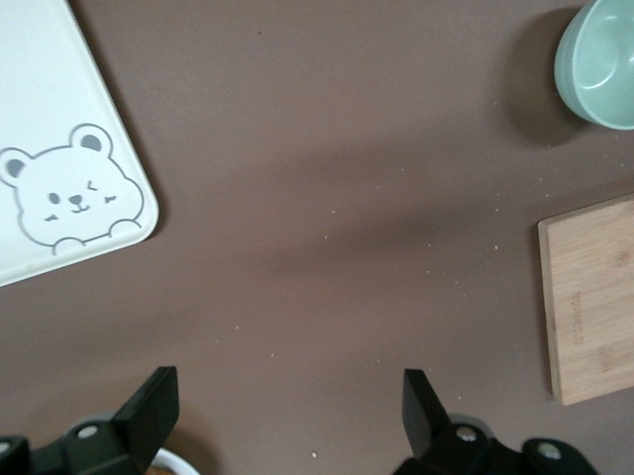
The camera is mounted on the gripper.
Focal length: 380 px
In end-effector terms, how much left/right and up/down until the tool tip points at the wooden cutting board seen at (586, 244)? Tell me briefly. It needs 0.291 m to the right and 0.027 m up.
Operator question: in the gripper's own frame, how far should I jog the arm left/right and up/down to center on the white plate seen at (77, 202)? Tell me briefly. Move 0.208 m to the left and 0.072 m up.
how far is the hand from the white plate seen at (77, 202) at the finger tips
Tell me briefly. About 0.295 m from the white plate seen at (77, 202).
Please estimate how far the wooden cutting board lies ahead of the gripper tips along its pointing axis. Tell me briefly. Roughly 0.233 m.
